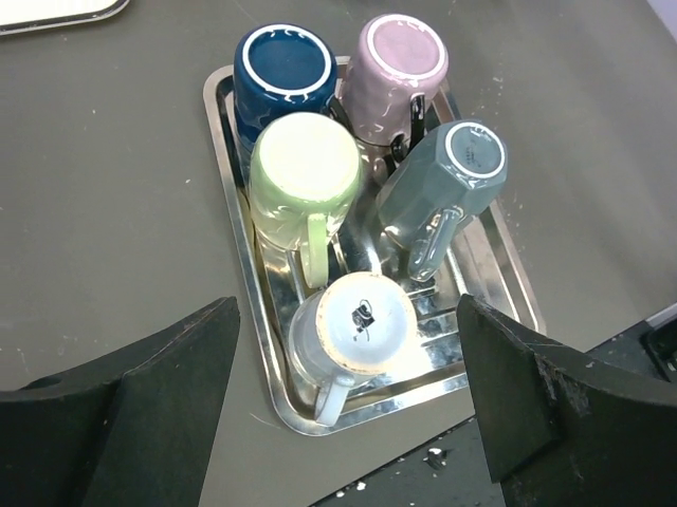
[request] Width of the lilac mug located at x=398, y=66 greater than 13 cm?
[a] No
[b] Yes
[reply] [a]
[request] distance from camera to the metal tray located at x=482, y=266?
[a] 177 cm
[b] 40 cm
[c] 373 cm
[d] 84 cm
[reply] [b]
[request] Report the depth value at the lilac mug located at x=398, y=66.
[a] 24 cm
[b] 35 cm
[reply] [b]
